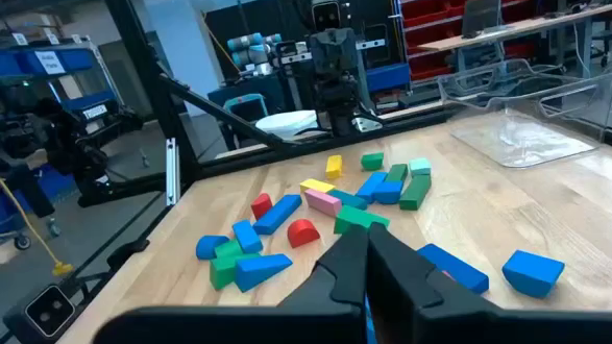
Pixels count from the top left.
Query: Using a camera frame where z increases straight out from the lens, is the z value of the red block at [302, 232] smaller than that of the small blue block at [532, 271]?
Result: No
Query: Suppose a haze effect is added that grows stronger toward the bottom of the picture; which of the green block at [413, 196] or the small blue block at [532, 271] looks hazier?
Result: The small blue block
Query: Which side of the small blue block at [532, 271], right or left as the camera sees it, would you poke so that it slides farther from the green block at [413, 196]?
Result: Left
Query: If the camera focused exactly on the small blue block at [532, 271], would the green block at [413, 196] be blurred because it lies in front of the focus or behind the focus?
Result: Behind the focus
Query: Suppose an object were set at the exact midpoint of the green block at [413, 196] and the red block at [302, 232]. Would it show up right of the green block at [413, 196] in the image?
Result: No
